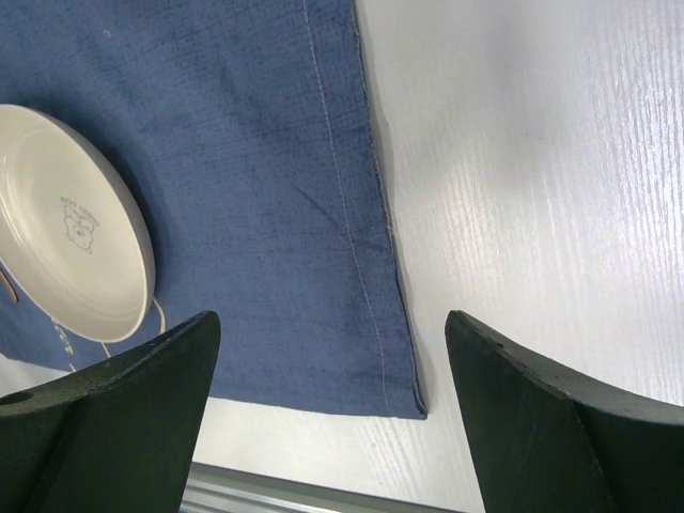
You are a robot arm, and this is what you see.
Query: Versus the plate at (75, 237), is the blue cloth placemat at (227, 109) further right or further left in the image?
Result: Right.
Query: To head to the plate at (75, 237), should the blue cloth placemat at (227, 109) move down or up in the image?
Result: Down.
Query: Benchmarked against the blue cloth placemat at (227, 109), is the plate at (75, 237) farther or closer from the viewer's standpoint?
Result: Farther.
